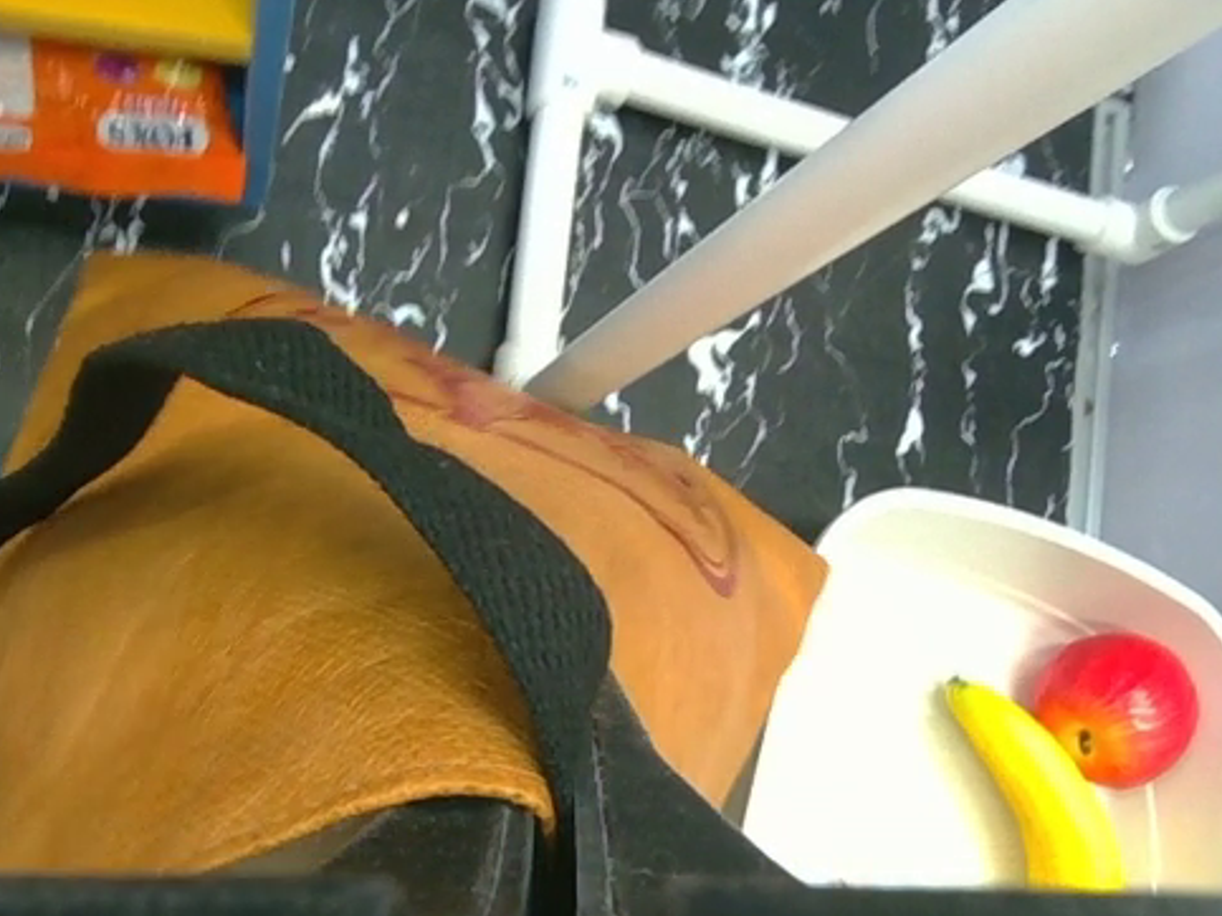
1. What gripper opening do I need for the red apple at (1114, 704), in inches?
Close to 2.9in.
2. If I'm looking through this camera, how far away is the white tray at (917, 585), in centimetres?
58.7cm, roughly.
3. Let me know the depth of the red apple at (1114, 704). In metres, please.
0.556m, roughly.
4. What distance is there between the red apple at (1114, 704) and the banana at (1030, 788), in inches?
Roughly 2.4in in a straight line.
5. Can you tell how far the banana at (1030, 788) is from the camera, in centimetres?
Roughly 55.2cm from the viewpoint.
